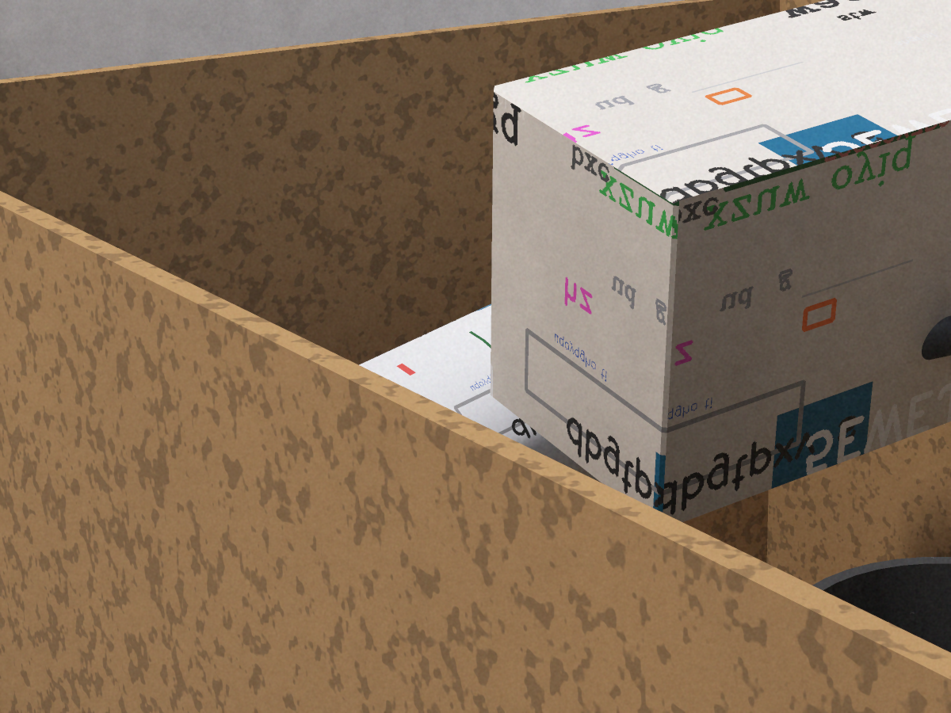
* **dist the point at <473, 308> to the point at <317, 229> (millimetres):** 58
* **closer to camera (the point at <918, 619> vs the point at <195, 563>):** point at <195, 563>
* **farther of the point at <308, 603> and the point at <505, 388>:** point at <505, 388>
